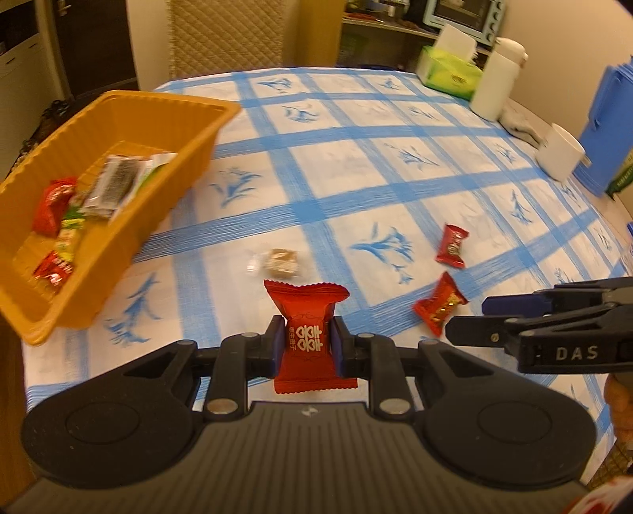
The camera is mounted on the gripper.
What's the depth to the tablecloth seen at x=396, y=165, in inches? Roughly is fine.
about 13 inches
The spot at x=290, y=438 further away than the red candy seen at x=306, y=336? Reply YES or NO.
NO
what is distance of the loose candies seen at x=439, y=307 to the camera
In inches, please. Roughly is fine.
about 8 inches
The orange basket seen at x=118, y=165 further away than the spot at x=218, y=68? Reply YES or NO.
NO
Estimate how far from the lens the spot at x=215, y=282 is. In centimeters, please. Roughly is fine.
about 22 centimeters
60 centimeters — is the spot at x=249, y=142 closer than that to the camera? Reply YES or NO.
YES
